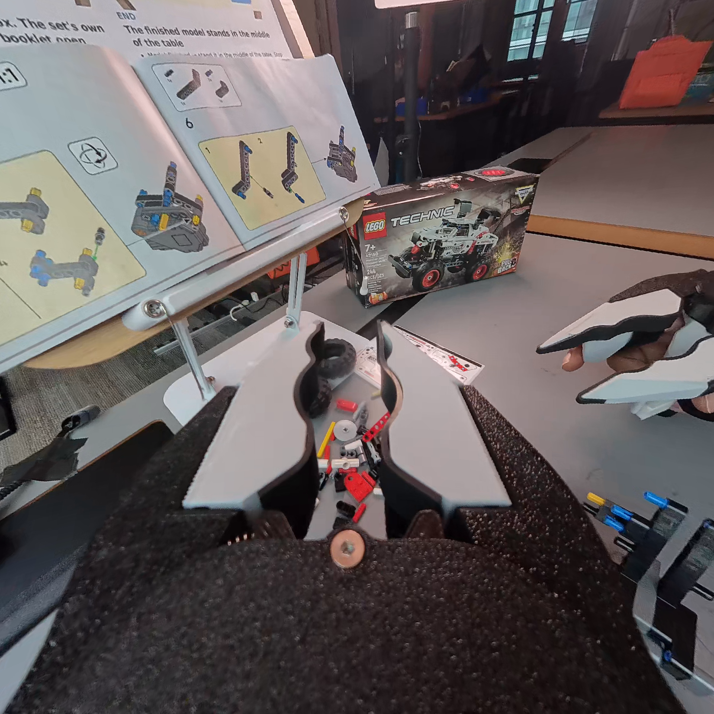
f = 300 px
- Tell me the distance from the viewpoint to point (631, 544). No need to be exact. Tell me briefly.
- 7 in, roughly.
- What depth would a depth sensor at the camera report for point (539, 379)? No need to be exact. Tell me briefly.
- Roughly 13 in.
- Estimate the camera's range to point (200, 169). No need to be exact. Tell me briefly.
- Estimated at 8 in.
- Give the depth of point (478, 116) relative to the camera. No need to be exact. Tell me briefly.
- Estimated at 122 in.
- Estimate the distance between the camera and point (244, 314). No need to be exact. Tell me briefly.
- Somewhere near 69 in.
- Could you work out the distance between point (372, 366) and point (631, 544)? No need to be exact. Tell me briefly.
- roughly 10 in
- Which is closer: point (372, 366), point (567, 118)? Tell me briefly.
- Should be point (372, 366).
